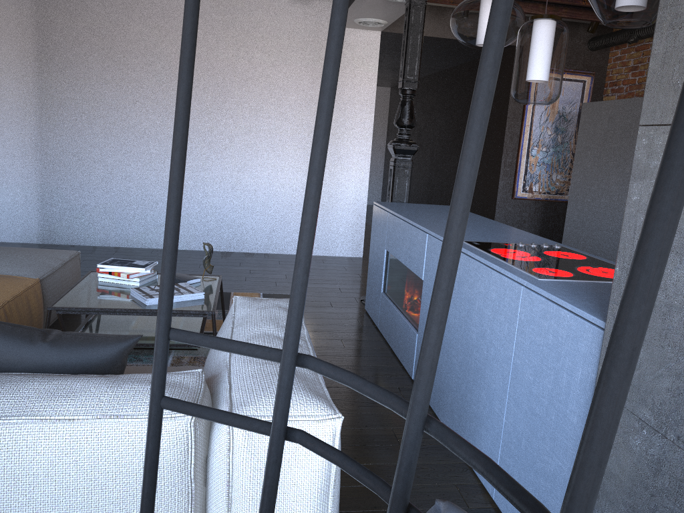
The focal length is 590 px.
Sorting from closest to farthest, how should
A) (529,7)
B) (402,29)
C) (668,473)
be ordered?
(668,473) → (529,7) → (402,29)

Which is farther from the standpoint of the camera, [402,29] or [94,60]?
[402,29]

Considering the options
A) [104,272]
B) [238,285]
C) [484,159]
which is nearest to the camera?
[104,272]

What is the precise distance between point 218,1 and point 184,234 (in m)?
2.38

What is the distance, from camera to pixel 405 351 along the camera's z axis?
338 cm

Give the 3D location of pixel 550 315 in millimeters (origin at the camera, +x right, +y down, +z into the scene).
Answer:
(639, 169, 1813)

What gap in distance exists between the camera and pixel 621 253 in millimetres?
1469

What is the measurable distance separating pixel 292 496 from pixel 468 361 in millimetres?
1287

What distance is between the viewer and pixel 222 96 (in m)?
6.09

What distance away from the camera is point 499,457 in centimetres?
212

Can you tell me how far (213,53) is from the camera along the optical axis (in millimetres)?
5991

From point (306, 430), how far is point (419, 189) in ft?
28.7

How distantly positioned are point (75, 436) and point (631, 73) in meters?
6.58

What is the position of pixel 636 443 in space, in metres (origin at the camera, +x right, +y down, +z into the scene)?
(0.69, 0.43, 1.39)

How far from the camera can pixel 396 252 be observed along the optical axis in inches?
145

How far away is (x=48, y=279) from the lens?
11.8 ft

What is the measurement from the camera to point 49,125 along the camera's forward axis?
5.89m

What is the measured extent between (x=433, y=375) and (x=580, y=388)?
145cm

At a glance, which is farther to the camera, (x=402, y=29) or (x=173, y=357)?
(x=402, y=29)

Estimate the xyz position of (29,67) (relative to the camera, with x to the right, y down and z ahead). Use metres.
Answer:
(-3.04, -1.87, 5.76)

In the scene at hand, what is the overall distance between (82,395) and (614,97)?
6.62m

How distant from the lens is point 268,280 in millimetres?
5276

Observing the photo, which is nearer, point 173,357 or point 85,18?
point 173,357
